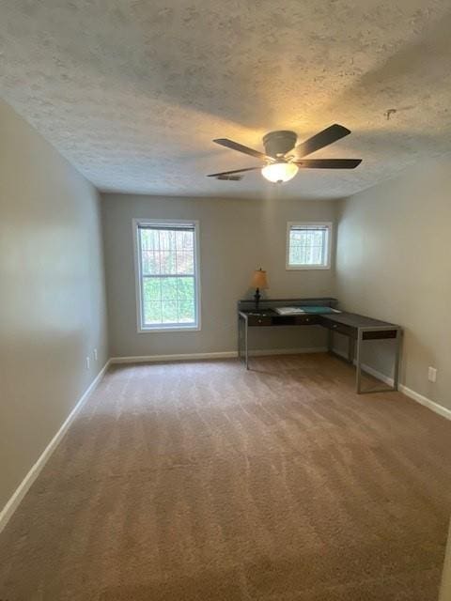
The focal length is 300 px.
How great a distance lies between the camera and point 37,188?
2.12m

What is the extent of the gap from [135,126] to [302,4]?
135 cm

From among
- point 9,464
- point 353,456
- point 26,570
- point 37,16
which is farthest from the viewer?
point 353,456

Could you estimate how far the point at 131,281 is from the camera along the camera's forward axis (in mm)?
4238

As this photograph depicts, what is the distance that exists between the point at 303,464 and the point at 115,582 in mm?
1297

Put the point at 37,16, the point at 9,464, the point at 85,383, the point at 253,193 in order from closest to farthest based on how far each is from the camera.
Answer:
the point at 37,16, the point at 9,464, the point at 85,383, the point at 253,193

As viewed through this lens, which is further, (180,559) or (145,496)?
(145,496)

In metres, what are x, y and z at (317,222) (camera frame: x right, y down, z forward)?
(1.42, -1.21, 4.60)

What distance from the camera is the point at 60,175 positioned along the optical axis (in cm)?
258

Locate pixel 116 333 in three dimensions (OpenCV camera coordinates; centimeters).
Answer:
(-156, 48, 429)

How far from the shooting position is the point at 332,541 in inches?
59.5

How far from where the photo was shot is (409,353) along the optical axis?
10.5 feet

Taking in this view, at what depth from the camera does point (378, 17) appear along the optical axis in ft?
3.86

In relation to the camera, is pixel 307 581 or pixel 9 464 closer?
pixel 307 581

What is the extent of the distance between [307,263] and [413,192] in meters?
1.84

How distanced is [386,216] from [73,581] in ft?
13.3

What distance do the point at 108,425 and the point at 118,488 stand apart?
0.84 meters

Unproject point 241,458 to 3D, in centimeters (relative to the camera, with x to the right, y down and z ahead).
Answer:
(12, 115, 216)

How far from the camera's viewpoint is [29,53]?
1.37 metres

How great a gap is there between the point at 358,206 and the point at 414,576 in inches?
151

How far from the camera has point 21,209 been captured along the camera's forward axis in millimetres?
1884

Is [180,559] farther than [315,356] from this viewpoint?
No

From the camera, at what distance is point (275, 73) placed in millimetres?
1513
